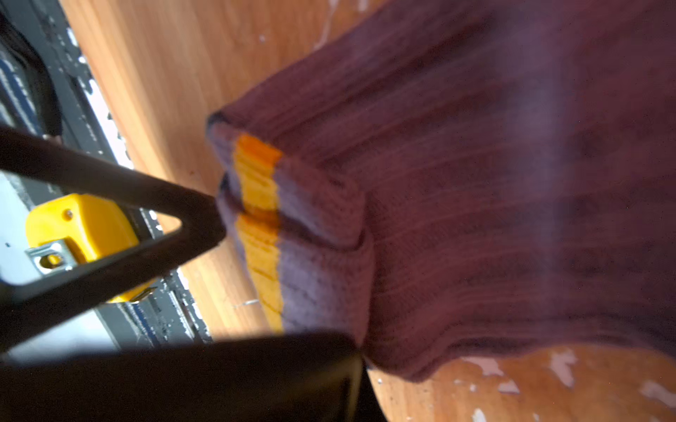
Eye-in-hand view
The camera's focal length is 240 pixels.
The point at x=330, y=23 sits 0.064 m from the camera.
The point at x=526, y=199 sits 0.061 m from the camera.
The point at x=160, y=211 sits 0.076 m from the camera.
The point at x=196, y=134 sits 0.092 m from the camera.
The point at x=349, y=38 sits 0.062 m from the camera.
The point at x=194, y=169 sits 0.099 m from the camera.
